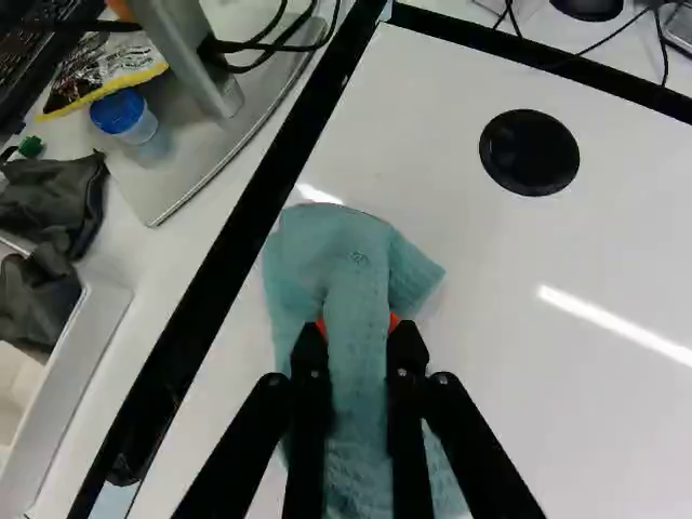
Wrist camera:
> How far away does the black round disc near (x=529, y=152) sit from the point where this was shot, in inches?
Along the camera's viewing axis, the black round disc near (x=529, y=152) is 9.1 inches out.
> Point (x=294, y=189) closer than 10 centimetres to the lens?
no
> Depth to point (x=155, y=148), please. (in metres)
Looking through the camera, point (x=155, y=148) is about 0.301 metres away.
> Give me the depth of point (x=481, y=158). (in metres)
Looking through the camera, point (x=481, y=158) is about 0.232 metres away.
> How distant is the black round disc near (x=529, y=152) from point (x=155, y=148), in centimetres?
A string stretched from point (x=155, y=148) to the black round disc near (x=529, y=152) would measure 40.3 centimetres.
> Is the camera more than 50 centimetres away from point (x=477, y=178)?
no
